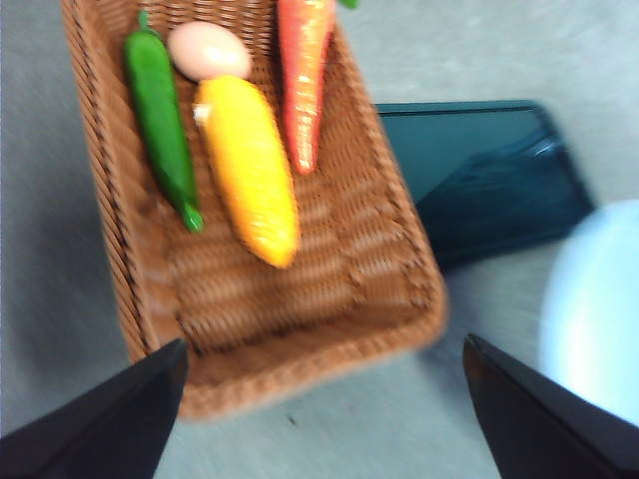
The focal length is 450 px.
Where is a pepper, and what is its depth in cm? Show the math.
Position in the image: (159, 120)
Edges: (139, 127), (181, 118)
Size in the image = sqrt((181 - 139)^2 + (127 - 118)^2) = 43 px
Real size: about 2.8 cm
Depth = focal length * real size / size in the image = 450 * 2.8 / 43 = 29.3 cm
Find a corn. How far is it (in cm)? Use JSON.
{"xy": [249, 170], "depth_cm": 29.7}
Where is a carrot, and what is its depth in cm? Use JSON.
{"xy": [303, 81], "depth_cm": 34.7}
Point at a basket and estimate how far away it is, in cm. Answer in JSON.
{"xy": [400, 300], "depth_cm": 31.9}
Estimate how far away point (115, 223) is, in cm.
24.6
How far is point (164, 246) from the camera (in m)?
0.30
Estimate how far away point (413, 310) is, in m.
0.31
